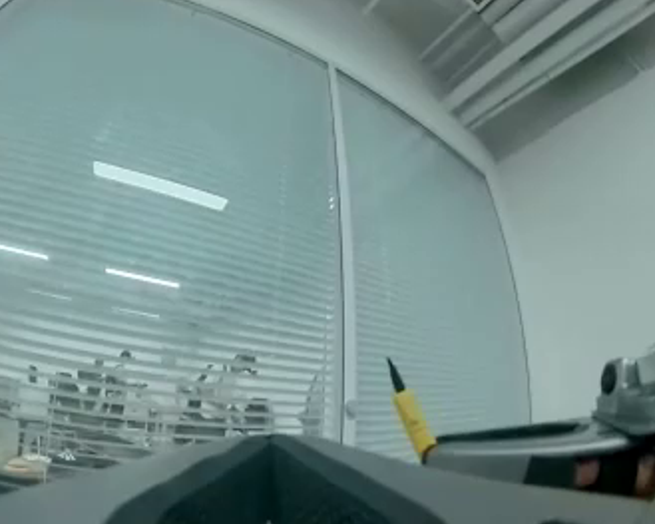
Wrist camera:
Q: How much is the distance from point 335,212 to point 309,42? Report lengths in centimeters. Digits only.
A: 77.0
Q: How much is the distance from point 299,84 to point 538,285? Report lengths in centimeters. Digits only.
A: 132.9
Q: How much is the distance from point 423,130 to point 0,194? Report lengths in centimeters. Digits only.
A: 142.8
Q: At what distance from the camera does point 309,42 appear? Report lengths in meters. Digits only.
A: 1.033
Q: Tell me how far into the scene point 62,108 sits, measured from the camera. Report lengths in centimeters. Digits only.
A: 42.7
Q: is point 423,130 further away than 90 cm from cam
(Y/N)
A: Y.
